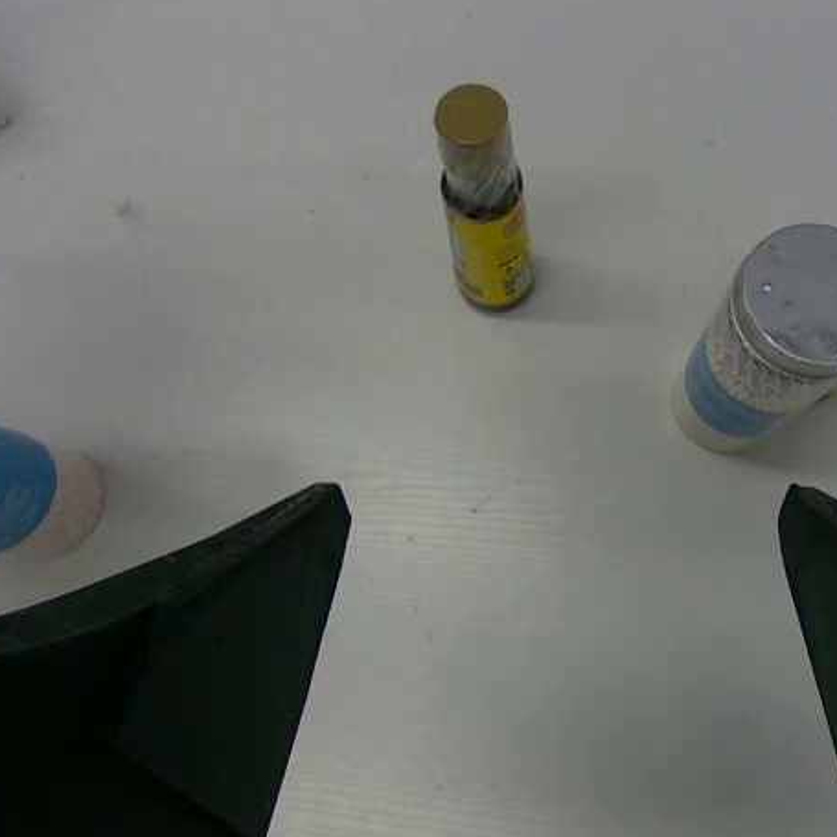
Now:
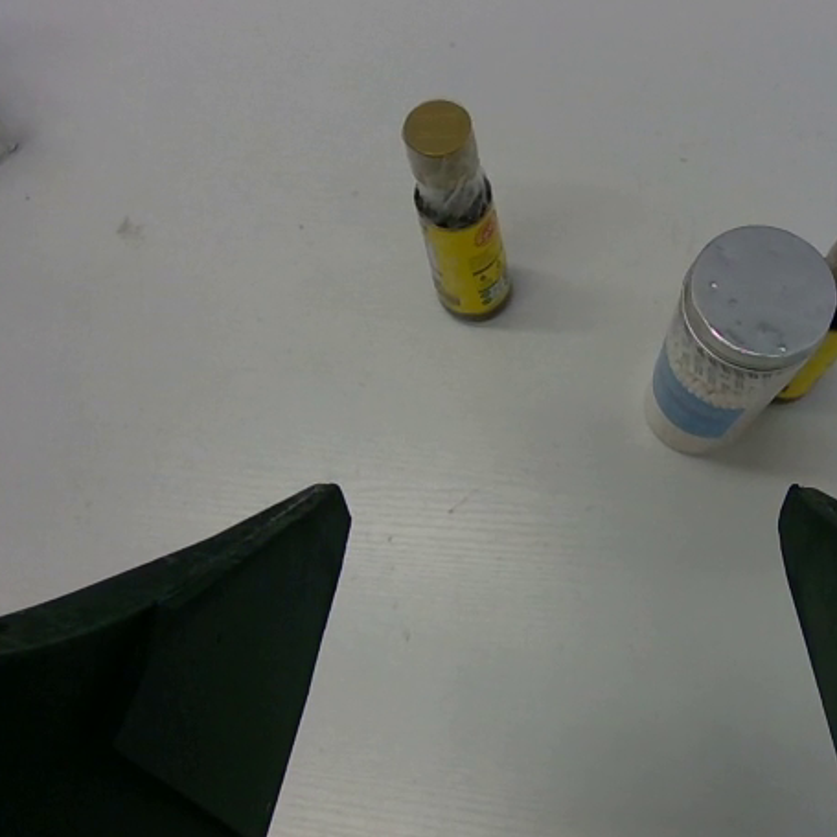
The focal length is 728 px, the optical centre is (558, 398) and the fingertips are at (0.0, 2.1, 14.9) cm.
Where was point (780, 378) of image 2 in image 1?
[828, 383]
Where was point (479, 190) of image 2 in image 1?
[511, 180]
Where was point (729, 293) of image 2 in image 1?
[783, 296]
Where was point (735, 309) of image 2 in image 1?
[790, 313]
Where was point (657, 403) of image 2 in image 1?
[689, 402]
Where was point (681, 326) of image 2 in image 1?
[726, 327]
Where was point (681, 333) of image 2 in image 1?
[725, 334]
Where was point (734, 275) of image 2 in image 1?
[789, 277]
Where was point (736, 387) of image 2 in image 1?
[781, 391]
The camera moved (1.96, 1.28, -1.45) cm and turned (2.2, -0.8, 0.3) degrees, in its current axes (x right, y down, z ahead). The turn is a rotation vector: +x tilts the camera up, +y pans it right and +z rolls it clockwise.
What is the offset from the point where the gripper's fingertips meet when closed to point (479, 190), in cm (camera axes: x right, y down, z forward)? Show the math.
In image 1: (511, 180)
Lens distortion: small
Without the rotation = (511, 180) rotated by (-2.2, 0.8, -0.3) degrees = (521, 211)
Disparity in x = 521 - 479 = 42 px
Pixels from centre = 521 - 558 = -37 px
Depth = (focal length · move right - pixels from centre · move ahead) / disparity = (728 · 1.96 - (-37) · (-1.45)) / 42 = (1426.88 - 53.65) / 42 = 1373.23 / 42 = 32.7 cm
Right of the camera = (x - centre x) · depth / focal length = (479 - 558) · 32.7 / 728 = -3.5 cm
Down from the camera = (y - centre y) · depth / focal length = (190 - 398) · 32.7 / 728 = -9.3 cm
Offset = (right, down, depth) - fingertips = (-3.5, -9.3, 32.7) - (0.0, 2.1, 14.9) = (-3.5, -11.4, 17.8) cm
Would closing now pinch that exact spot? no
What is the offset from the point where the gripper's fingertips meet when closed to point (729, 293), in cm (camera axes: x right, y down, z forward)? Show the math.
In image 1: (783, 296)
Lens distortion: small
Without the rotation = (783, 296) rotated by (-2.2, 0.8, -0.3) degrees = (793, 323)
Disparity in x = 793 - 729 = 64 px
Pixels from centre = 793 - 558 = 235 px
Depth = (focal length · move right - pixels from centre · move ahead) / disparity = (728 · 1.96 - 235 · (-1.45)) / 64 = (1426.88 - (-340.75)) / 64 = 1767.63 / 64 = 27.6 cm
Right of the camera = (x - centre x) · depth / focal length = (729 - 558) · 27.6 / 728 = 6.5 cm
Down from the camera = (y - centre y) · depth / focal length = (293 - 398) · 27.6 / 728 = -4.0 cm
Offset = (right, down, depth) - fingertips = (6.5, -4.0, 27.6) - (0.0, 2.1, 14.9) = (6.5, -6.1, 12.7) cm
Would closing now pinch that exact spot? no
